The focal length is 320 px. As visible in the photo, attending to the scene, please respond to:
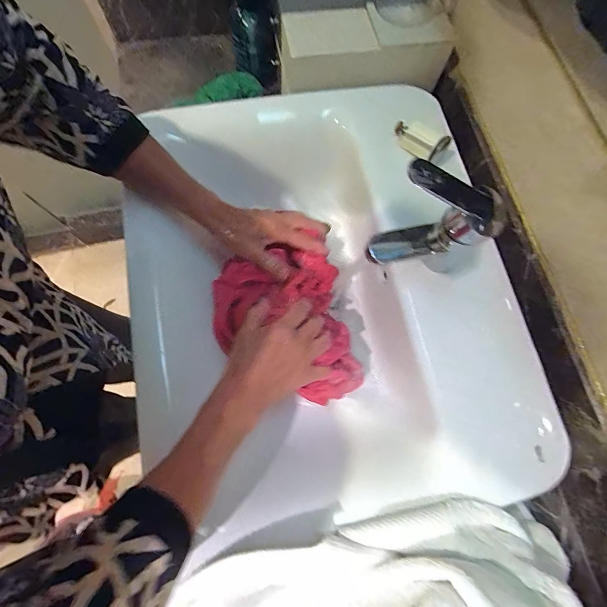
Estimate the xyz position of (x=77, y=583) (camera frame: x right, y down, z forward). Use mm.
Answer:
(-123, 152, 174)

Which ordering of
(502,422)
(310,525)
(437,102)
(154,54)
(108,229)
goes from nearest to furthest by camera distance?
(310,525), (502,422), (437,102), (154,54), (108,229)

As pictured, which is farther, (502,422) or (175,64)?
(175,64)

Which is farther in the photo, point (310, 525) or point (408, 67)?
point (408, 67)

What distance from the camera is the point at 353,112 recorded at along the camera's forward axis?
443mm

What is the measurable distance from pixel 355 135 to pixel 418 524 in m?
0.474

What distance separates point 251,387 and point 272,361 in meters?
0.033

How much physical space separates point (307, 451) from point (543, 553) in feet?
0.923

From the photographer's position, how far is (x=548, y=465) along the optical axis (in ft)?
1.089

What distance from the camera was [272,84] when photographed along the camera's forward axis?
55.1 centimetres

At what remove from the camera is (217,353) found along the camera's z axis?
0.401 metres

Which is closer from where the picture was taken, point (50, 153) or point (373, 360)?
point (50, 153)

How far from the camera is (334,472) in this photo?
1.149ft

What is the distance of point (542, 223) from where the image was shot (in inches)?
14.88

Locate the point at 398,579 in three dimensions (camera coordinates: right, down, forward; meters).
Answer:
(0.080, 0.232, 0.269)

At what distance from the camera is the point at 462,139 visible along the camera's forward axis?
425 millimetres

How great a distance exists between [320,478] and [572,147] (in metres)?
0.426

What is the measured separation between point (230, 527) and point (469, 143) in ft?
1.729

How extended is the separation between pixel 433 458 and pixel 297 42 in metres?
0.552

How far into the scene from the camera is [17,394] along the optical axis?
0.211 metres

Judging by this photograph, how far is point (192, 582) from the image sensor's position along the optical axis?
1.042ft

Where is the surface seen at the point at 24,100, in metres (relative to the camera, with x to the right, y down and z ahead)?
(-0.233, -0.170, 0.267)

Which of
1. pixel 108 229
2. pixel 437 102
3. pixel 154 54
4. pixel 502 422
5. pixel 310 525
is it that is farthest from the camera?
pixel 108 229
